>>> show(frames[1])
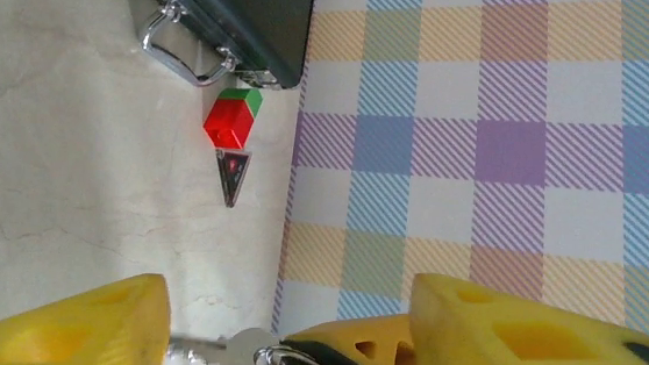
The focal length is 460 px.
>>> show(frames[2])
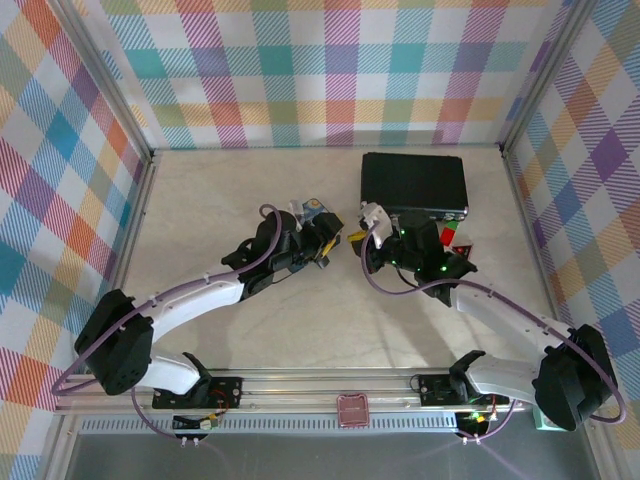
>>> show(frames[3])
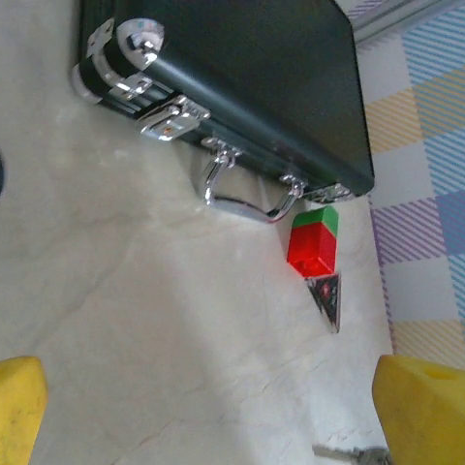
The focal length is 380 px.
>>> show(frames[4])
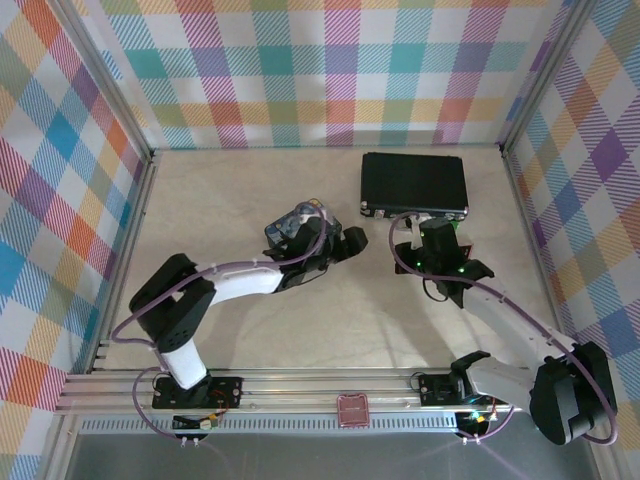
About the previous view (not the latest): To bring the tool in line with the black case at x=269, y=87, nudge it right.
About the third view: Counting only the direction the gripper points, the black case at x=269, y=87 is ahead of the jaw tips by 0.194 m.
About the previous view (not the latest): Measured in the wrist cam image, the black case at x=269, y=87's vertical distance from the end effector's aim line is 0.050 m up.
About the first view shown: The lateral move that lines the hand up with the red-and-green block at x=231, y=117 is 0.050 m to the left.
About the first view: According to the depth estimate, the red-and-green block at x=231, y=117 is 0.441 m from the camera.
